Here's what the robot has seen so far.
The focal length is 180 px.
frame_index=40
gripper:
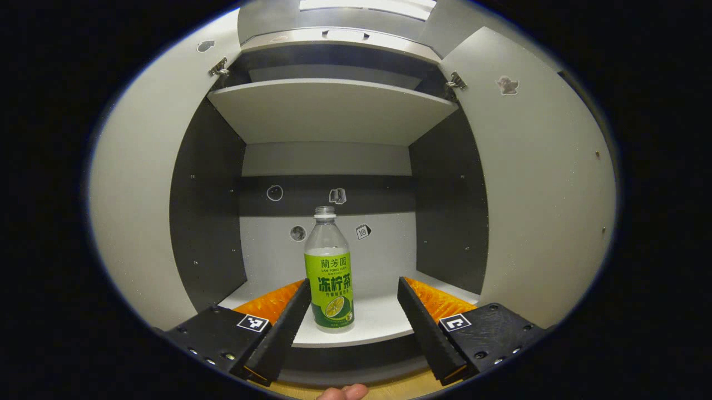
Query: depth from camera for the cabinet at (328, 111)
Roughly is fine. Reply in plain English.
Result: The z-distance from the camera to the cabinet at (328, 111) is 0.31 m.
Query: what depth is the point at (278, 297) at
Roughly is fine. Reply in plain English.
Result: The range from the camera to the point at (278, 297) is 0.11 m.
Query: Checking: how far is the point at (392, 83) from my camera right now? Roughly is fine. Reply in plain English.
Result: The camera is separated from the point at (392, 83) by 0.37 m.
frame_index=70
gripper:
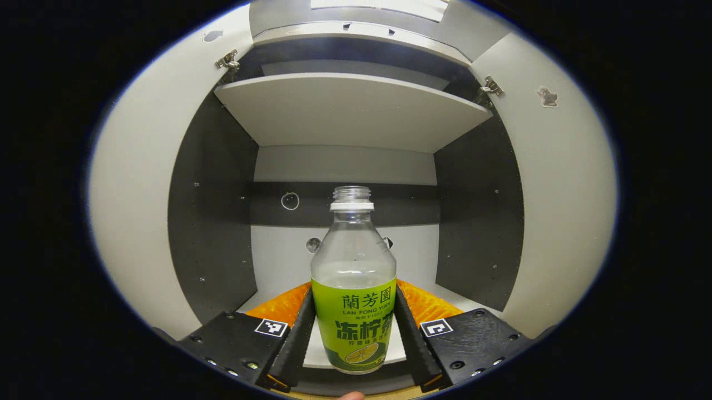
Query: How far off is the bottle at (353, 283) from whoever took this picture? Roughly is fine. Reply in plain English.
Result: From the look of it, the bottle at (353, 283) is 0.09 m from the camera.
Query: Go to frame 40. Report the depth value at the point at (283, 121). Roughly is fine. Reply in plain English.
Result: The distance between the lens and the point at (283, 121) is 0.33 m.
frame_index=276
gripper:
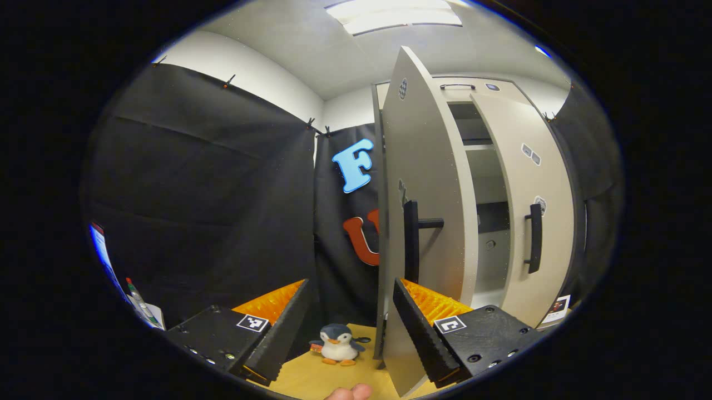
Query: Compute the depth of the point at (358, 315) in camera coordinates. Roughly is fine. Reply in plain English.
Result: Measured from the camera, the point at (358, 315) is 0.92 m away.
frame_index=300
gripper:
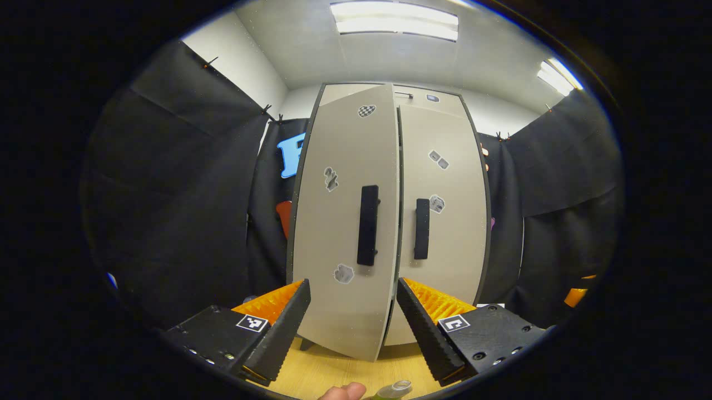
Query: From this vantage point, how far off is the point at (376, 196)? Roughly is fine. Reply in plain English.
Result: The camera depth at the point at (376, 196) is 0.32 m.
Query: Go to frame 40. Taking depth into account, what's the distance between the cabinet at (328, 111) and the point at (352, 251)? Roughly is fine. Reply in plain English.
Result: The cabinet at (328, 111) and the point at (352, 251) sit about 0.37 m from each other.
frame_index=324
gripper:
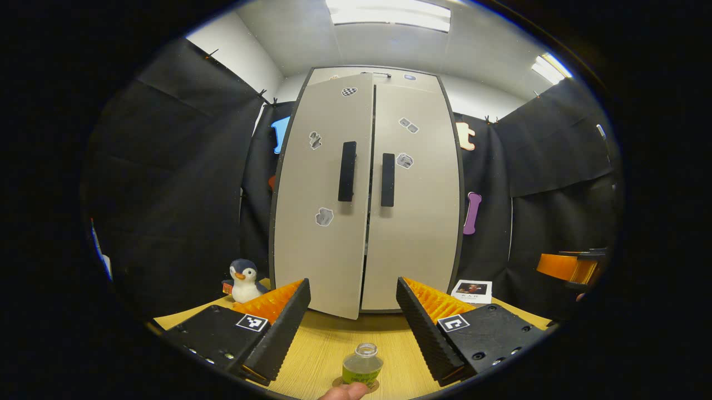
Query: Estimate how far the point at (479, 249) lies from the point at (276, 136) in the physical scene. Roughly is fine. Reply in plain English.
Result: From the point at (276, 136) to the point at (479, 249) it is 1.64 m.
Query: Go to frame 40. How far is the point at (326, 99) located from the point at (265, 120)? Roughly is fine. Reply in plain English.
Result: A straight line from the point at (326, 99) to the point at (265, 120) would be 0.15 m long.
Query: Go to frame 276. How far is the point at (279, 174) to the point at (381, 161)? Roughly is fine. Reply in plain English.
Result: Straight-line distance, the point at (279, 174) to the point at (381, 161): 0.62 m.
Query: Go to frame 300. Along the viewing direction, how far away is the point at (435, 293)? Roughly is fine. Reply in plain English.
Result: From the lens, the point at (435, 293) is about 0.11 m away.
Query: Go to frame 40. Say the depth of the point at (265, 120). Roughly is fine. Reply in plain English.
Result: The point at (265, 120) sits 0.31 m from the camera.
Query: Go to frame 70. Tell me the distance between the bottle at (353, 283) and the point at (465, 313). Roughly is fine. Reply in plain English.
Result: Straight-line distance, the bottle at (353, 283) to the point at (465, 313): 0.07 m.
